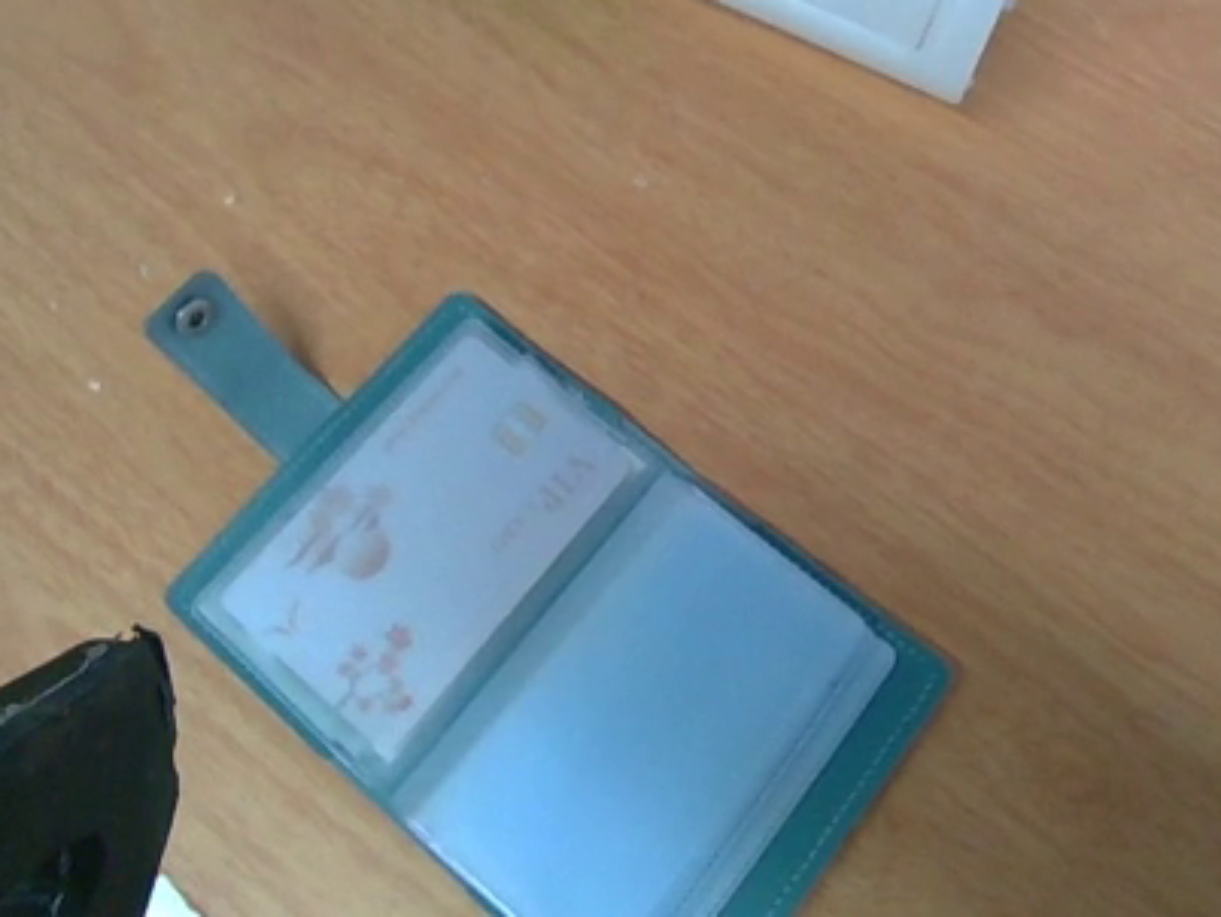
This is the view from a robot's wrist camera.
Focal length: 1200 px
Along its longest axis, the white credit card at pixel (420, 548) measures 8.9 cm.
The width across the white credit card at pixel (420, 548) works out to 5.5 cm.
The camera sees the white credit card at pixel (420, 548) at a depth of 28.1 cm.
